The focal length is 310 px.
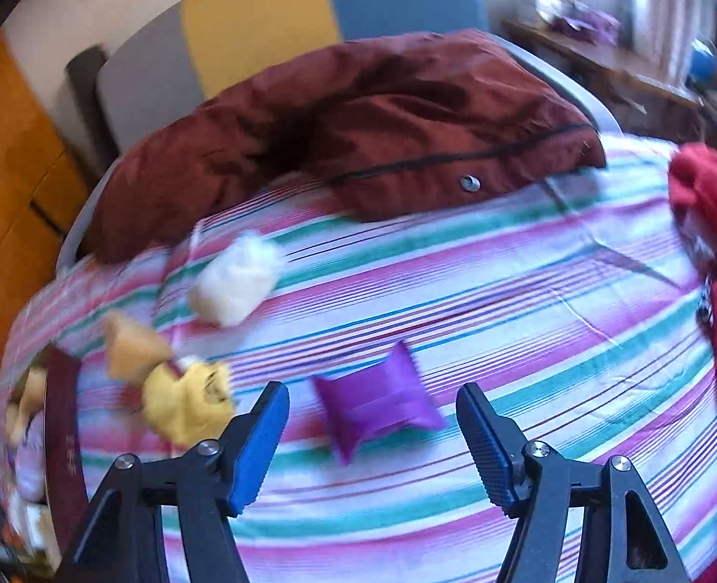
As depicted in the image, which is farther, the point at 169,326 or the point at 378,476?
the point at 169,326

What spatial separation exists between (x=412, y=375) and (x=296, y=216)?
176mm

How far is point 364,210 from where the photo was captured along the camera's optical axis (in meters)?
0.24

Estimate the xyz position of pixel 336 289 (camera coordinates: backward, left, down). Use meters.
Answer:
(-0.219, 0.016, -0.002)

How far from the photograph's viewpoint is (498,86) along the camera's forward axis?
0.647ft

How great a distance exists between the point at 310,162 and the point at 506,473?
0.29m

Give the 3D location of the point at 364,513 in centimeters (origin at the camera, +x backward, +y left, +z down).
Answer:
(-13.7, -0.2, 12.2)

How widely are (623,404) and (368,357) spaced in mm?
172

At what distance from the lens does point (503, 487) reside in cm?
6.2

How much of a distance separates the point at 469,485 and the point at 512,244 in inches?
6.51

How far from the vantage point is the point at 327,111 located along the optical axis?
0.24 m

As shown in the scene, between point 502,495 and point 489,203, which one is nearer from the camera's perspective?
point 502,495

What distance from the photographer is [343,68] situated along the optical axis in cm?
22.4

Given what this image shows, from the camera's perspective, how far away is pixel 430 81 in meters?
0.20

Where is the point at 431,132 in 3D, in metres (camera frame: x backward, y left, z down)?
(-0.219, -0.058, -0.129)

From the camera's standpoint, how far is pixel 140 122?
25.84 inches

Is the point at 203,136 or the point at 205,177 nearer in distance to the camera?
the point at 203,136

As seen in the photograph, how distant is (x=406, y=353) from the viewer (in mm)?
180

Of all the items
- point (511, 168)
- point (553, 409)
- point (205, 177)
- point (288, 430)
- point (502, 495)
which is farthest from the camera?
point (205, 177)

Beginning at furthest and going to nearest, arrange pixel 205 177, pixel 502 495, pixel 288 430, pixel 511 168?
pixel 205 177, pixel 511 168, pixel 288 430, pixel 502 495

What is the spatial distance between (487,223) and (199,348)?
0.25 m

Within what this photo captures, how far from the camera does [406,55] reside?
0.20 meters

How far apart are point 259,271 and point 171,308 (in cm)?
11.6
